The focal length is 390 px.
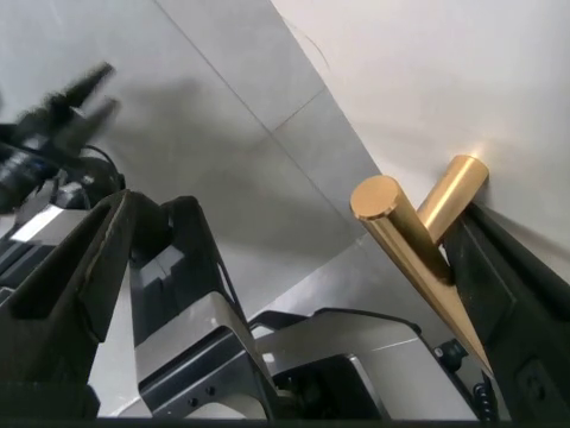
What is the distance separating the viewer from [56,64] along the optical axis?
0.501 metres

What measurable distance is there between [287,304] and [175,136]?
0.531 m

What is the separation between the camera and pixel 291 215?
0.822 metres

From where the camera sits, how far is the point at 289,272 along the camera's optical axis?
955mm

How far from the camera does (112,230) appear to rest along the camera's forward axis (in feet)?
0.312

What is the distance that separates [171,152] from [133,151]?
62mm

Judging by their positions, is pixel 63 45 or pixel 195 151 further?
pixel 195 151

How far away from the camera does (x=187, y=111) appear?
1.972 feet

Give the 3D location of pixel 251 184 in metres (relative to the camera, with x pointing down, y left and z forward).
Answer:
(-0.055, 0.066, 0.742)

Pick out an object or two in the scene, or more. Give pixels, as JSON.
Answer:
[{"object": "bar", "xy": [417, 257]}]

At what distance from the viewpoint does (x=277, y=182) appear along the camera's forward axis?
0.752 meters

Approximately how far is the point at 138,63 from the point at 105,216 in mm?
507

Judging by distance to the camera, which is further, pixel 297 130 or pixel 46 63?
pixel 297 130

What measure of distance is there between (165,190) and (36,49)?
0.988ft

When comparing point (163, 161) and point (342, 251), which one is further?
point (342, 251)

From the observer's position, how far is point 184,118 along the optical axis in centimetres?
60.8

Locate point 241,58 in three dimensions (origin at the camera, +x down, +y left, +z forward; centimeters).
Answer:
(-22.7, 6.4, 56.7)

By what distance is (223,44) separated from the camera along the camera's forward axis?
547 mm
